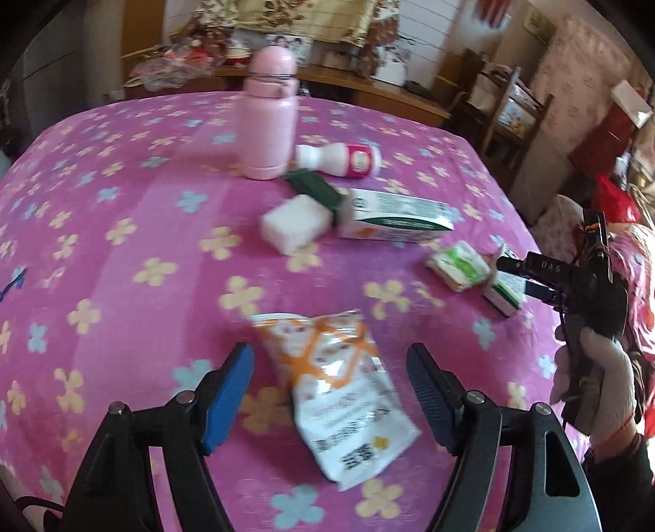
**Question:** How much further away from here is point (542, 326) than point (340, 442)?
Options: 23 centimetres | 13 centimetres | 4 centimetres | 7 centimetres
**Answer:** 13 centimetres

**Question:** Estimate depth: point (180, 97).
Options: 112 centimetres | 74 centimetres | 49 centimetres
**Answer:** 49 centimetres

**Question:** Measure how far point (340, 442) and point (542, 326) are from each other.
Options: 72 centimetres | 33 centimetres
**Answer:** 33 centimetres

**Question:** For this image, determine the depth of point (191, 119).
Options: 40 centimetres | 19 centimetres | 86 centimetres
**Answer:** 40 centimetres

